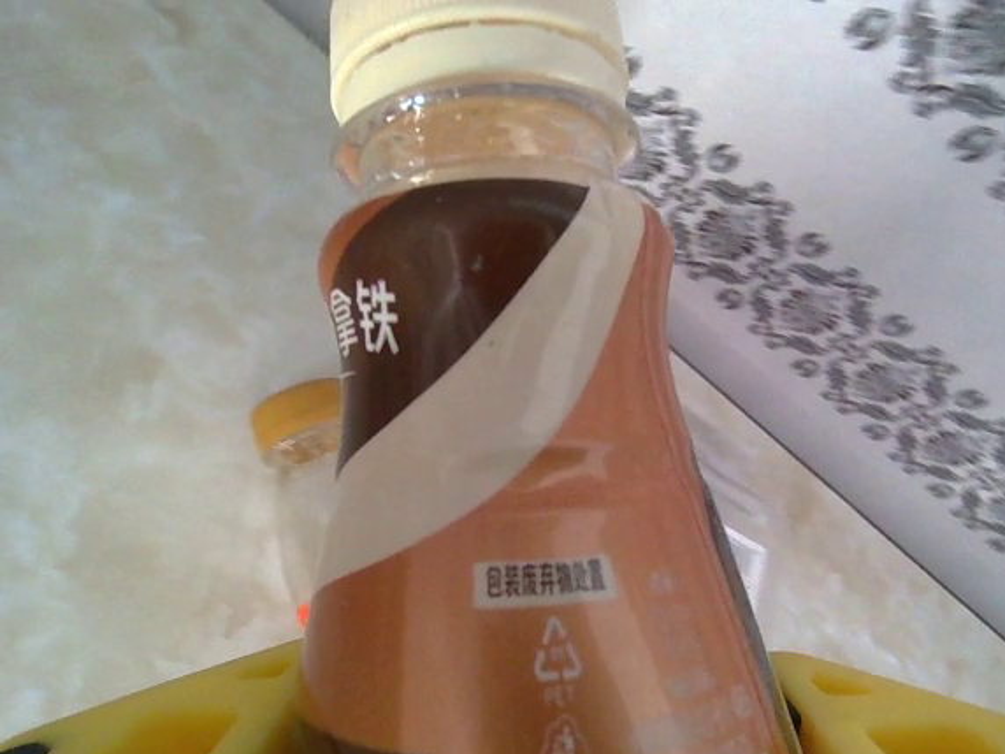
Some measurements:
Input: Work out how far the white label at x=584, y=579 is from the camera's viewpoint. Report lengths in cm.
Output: About 6.4 cm
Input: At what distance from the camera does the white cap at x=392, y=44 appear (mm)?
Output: About 79 mm
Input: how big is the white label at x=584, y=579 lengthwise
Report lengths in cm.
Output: About 1.3 cm
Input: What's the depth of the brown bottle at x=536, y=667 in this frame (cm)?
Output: About 6.1 cm
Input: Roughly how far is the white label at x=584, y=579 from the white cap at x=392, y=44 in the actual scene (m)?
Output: About 0.063 m
